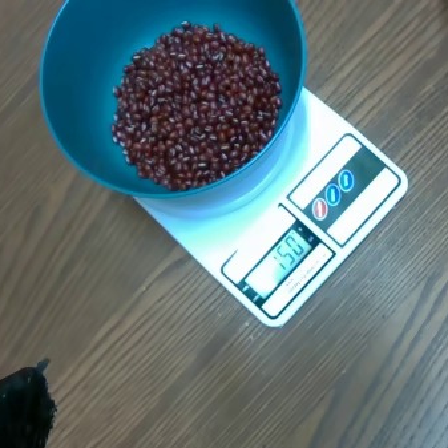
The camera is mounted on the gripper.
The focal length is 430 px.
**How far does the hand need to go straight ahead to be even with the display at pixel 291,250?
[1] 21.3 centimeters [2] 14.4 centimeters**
1

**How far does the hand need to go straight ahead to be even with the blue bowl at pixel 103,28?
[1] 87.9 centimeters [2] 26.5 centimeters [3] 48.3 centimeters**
2

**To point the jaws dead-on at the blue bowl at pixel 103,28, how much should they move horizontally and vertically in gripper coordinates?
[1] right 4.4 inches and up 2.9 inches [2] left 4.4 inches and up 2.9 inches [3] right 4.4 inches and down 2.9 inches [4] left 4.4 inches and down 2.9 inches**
2

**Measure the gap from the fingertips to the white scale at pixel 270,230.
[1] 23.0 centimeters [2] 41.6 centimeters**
1

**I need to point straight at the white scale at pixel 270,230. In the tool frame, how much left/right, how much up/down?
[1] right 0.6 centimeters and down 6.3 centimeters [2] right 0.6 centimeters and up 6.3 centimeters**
1

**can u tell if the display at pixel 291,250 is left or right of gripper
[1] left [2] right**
2

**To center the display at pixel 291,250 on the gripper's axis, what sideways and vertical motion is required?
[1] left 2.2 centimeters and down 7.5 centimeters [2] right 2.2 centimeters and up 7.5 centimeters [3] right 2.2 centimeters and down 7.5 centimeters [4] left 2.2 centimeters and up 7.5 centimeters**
3

